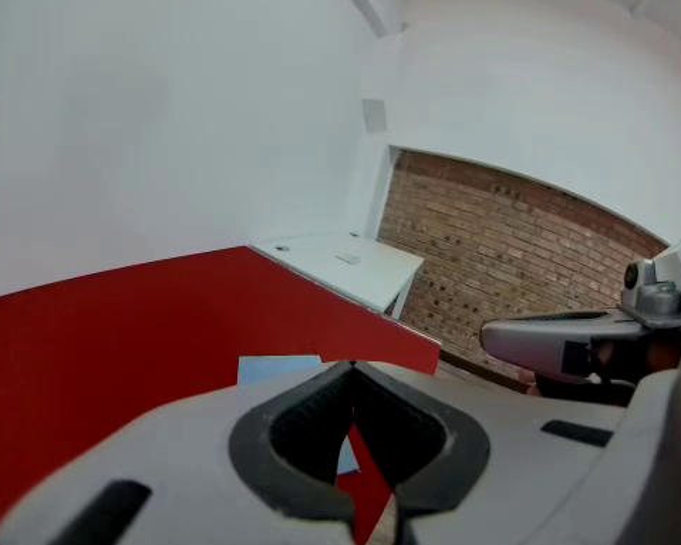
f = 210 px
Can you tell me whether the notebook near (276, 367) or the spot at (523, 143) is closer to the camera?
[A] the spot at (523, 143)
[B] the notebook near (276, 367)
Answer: B
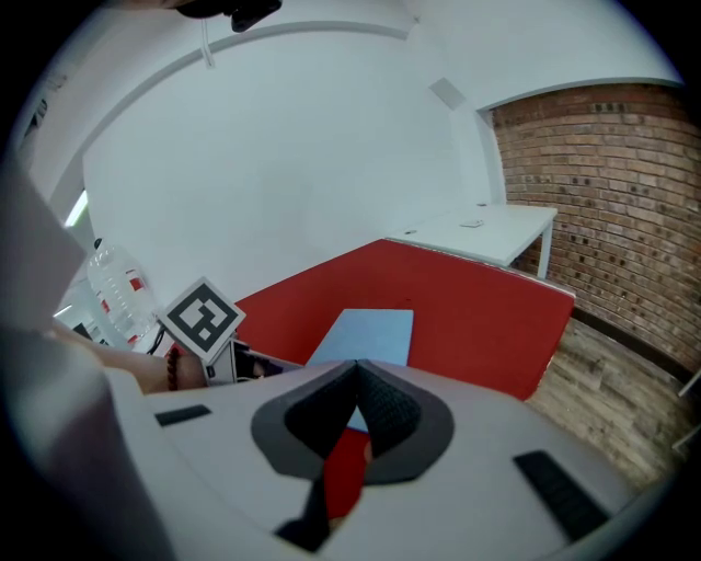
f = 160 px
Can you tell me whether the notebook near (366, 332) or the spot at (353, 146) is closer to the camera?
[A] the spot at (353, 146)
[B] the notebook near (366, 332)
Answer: B
